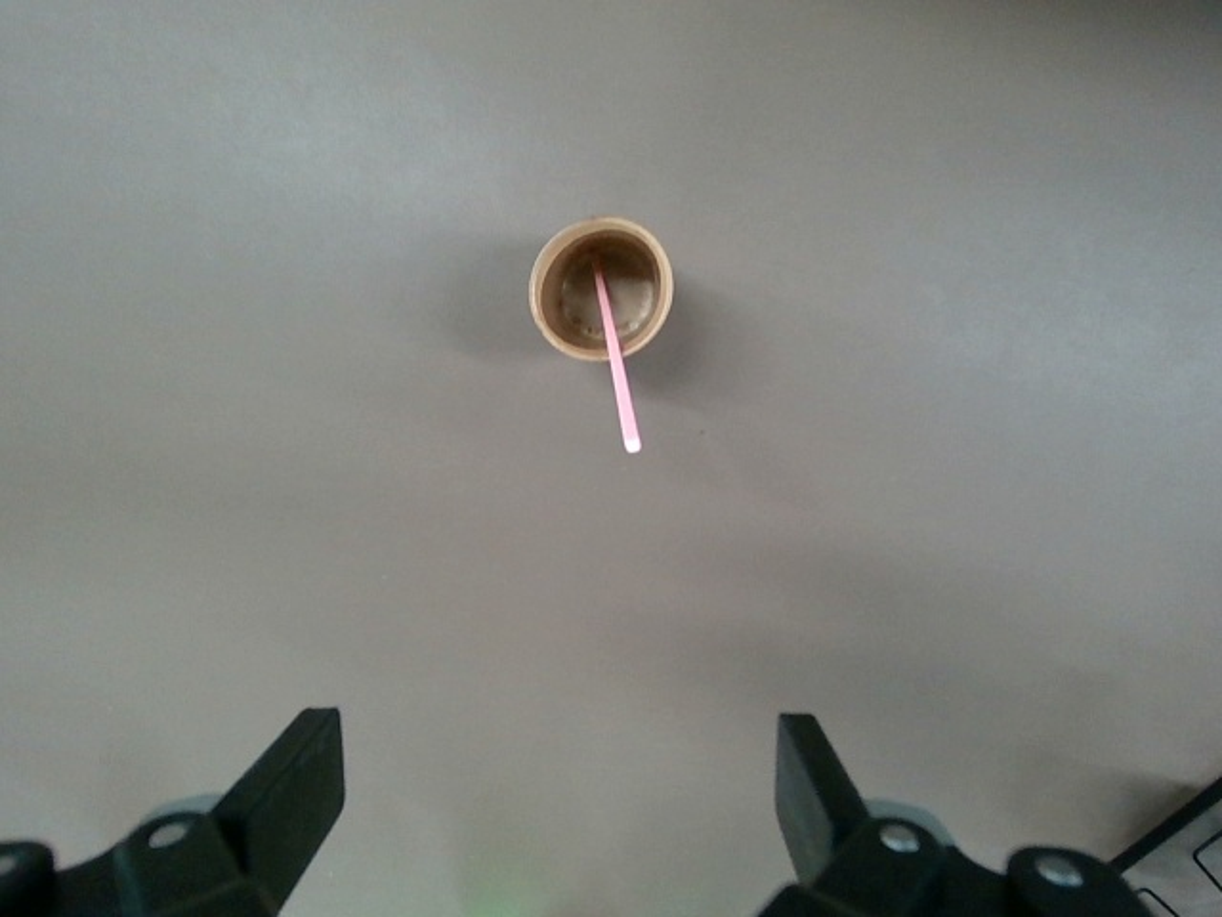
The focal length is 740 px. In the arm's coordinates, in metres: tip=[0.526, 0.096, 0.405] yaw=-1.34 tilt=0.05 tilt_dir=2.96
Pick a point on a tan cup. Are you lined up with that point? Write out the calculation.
Tan cup: at (638, 276)
Going straight down, the gripper lands at: (607, 451)
Gap right in the picture ≈ 0.024 m
Gap up in the picture ≈ 0.129 m
Picture right, in the arm's axes = (cos(yaw), sin(yaw)) = (cos(-1.34), sin(-1.34)) = (0.229, -0.973)
Picture up, in the arm's axes = (-sin(yaw), cos(yaw)) = (0.973, 0.229)
Move = gap right × picture right + gap up × picture up = 0.024 × (0.229, -0.973) + 0.129 × (0.973, 0.229) = (0.131, 0.006) m
New position = tip + move = (0.526, 0.096) + (0.131, 0.006) = (0.657, 0.102) m
Distance to move = √(0.131² + 0.006²) = 0.131 m
Lined up (within 0.02 m)? 0.131 ≥ 0.02, so no
